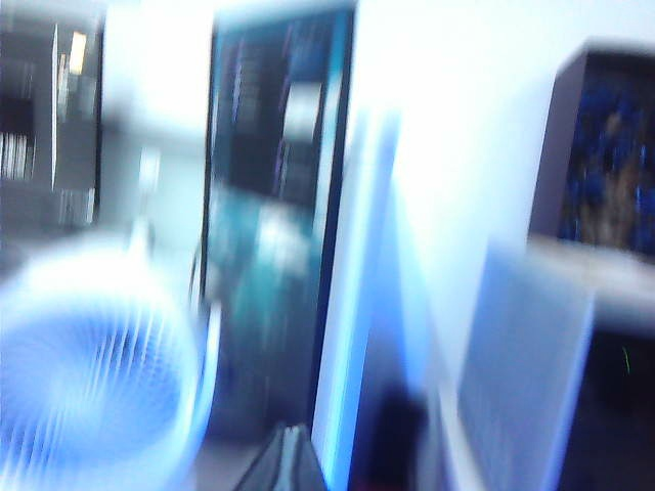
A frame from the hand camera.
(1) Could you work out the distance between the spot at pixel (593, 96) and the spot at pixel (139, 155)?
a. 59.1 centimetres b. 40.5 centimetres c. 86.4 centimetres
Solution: c.
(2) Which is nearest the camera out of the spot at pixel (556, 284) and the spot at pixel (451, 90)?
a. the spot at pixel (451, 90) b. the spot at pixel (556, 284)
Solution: b.
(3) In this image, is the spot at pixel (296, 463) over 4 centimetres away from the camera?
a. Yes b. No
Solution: a.
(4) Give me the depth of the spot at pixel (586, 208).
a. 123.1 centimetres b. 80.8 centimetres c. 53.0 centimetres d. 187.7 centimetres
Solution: b.
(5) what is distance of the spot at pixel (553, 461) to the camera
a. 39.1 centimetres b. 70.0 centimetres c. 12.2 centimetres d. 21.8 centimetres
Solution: a.
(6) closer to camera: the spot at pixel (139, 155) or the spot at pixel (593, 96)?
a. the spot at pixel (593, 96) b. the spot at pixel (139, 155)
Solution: a.
